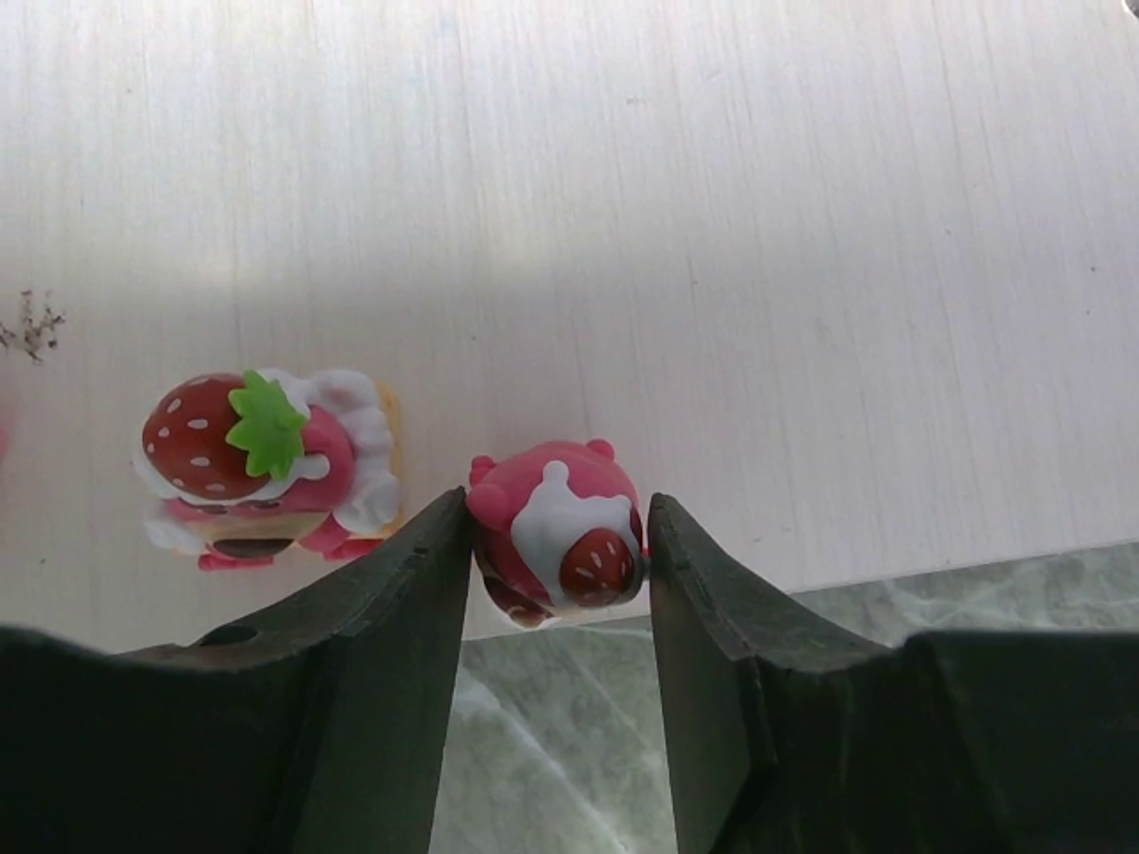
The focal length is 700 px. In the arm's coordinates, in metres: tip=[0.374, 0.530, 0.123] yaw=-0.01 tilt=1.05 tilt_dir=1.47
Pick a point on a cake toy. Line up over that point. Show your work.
Cake toy: pixel (258, 463)
Going straight down, the gripper lands at: (557, 509)
Gap right in the image ≈ -0.052 m
Gap up in the image ≈ 0.005 m
Image right, in the arm's axes = (cos(yaw), sin(yaw)) = (cos(-0.01), sin(-0.01)) = (1.000, -0.010)
Image up, in the arm's axes = (-sin(yaw), cos(yaw)) = (0.010, 1.000)
Move = gap right * image right + gap up * image up = -0.052 * (1.000, -0.010) + 0.005 * (0.010, 1.000) = (-0.052, 0.006) m
New position = tip + move = (0.374, 0.530) + (-0.052, 0.006) = (0.322, 0.536) m
Length of the move = sqrt((-0.052)^2 + 0.006^2) = 0.052 m
Already lined up (within 0.02 m)? 0.052 >= 0.02, so no
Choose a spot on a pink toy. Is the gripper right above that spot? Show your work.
Pink toy: pixel (556, 506)
Going straight down, the gripper lands at: (557, 509)
Gap right in the image ≈ -0.003 m
Gap up in the image ≈ 0.000 m
Image right, in the arm's axes = (cos(yaw), sin(yaw)) = (cos(-0.01), sin(-0.01)) = (1.000, -0.010)
Image up, in the arm's axes = (-sin(yaw), cos(yaw)) = (0.010, 1.000)
Move = gap right * image right + gap up * image up = -0.003 * (1.000, -0.010) + 0.000 * (0.010, 1.000) = (-0.003, 0.000) m
New position = tip + move = (0.374, 0.530) + (-0.003, 0.000) = (0.371, 0.530) m
Length of the move = sqrt((-0.003)^2 + 0.000^2) = 0.003 m
Lined up (within 0.02 m)? 0.003 < 0.02, so yes
